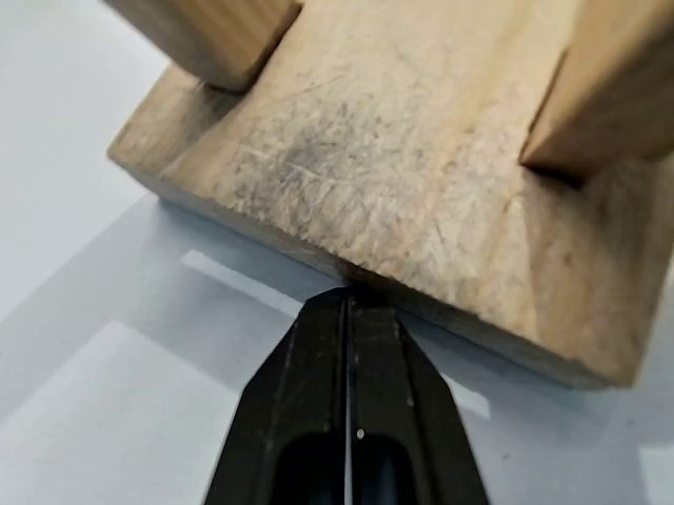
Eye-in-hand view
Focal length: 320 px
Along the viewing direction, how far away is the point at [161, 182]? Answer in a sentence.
Its depth is about 9.1 centimeters.
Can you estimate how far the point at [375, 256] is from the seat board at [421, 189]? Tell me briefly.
About 1.9 centimeters, straight-line.
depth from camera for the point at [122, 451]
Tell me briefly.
Approximately 8.8 centimeters.
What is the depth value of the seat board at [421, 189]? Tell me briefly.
Looks like 7.4 centimeters.
